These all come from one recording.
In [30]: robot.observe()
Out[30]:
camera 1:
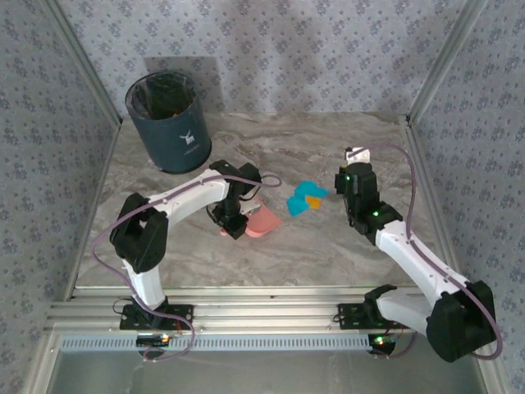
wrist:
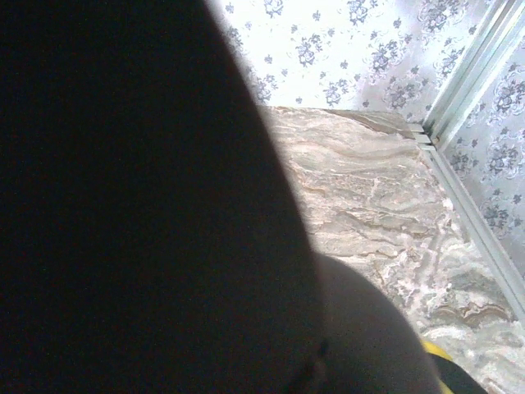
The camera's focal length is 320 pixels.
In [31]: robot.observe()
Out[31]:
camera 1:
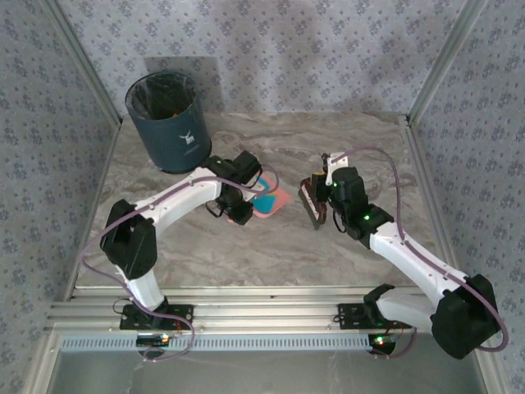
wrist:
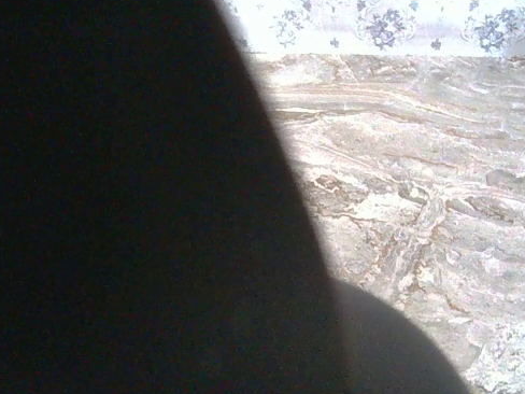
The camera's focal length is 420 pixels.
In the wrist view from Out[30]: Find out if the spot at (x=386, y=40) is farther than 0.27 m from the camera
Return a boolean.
true
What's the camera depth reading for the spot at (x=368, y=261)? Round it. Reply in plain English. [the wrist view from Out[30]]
Its depth is about 0.36 m.
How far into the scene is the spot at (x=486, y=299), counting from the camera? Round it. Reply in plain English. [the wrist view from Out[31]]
0.30 m or so.
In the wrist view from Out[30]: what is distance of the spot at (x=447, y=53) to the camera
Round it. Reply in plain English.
0.49 m or so.
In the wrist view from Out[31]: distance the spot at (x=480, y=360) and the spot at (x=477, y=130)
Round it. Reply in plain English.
Close to 0.23 m.
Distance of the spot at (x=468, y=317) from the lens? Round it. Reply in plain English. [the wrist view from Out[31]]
Close to 0.29 m.
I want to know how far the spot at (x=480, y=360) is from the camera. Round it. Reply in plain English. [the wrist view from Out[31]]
Estimated at 0.27 m.
